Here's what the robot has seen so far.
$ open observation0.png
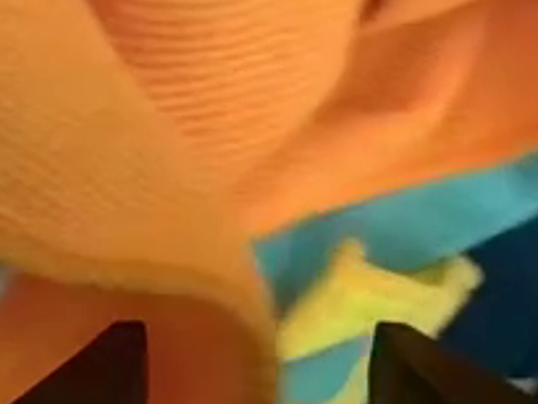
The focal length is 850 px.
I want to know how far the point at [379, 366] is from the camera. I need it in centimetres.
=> around 10 centimeters
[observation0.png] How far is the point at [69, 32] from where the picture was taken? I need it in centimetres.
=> around 9 centimeters
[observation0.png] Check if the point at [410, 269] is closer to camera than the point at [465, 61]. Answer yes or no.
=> no
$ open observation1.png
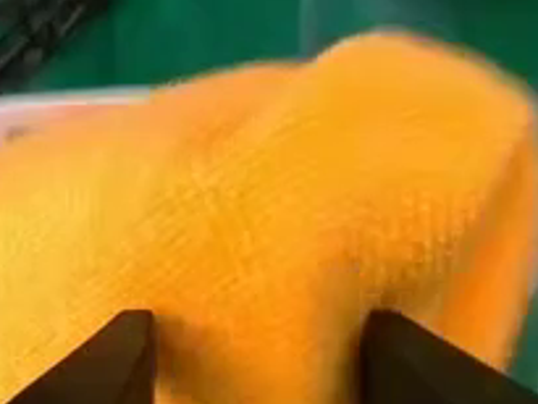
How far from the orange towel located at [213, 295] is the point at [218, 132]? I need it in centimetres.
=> around 2 centimeters
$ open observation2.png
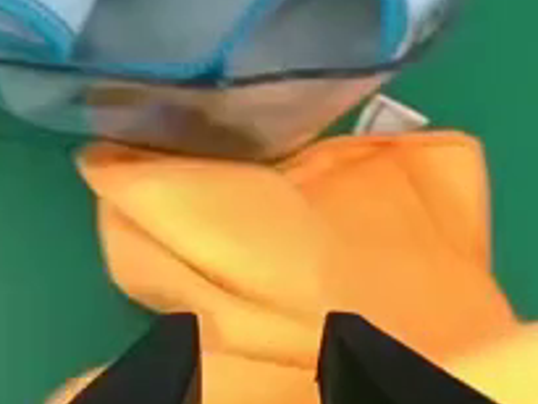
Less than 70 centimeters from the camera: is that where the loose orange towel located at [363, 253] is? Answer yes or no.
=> yes
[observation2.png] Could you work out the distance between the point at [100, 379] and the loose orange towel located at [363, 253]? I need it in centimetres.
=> around 20 centimeters
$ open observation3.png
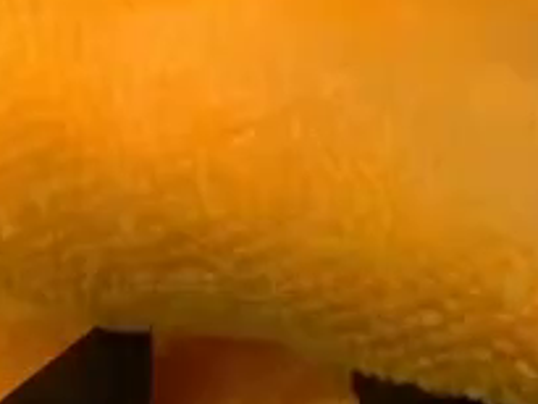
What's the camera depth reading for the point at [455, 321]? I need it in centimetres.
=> around 7 centimeters
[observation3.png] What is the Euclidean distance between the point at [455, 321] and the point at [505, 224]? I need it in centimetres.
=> around 1 centimeter
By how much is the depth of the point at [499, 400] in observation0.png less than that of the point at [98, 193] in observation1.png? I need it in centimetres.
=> 4 centimeters
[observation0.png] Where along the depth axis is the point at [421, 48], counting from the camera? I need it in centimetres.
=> around 16 centimeters
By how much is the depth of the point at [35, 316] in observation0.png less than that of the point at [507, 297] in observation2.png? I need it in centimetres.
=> 20 centimeters
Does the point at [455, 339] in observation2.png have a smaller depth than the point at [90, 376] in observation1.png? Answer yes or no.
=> no
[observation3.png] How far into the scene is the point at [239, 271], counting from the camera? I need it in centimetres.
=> around 7 centimeters
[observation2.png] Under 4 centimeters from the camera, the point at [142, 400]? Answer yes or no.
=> no
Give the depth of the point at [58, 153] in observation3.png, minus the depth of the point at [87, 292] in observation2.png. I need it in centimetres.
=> -21 centimeters
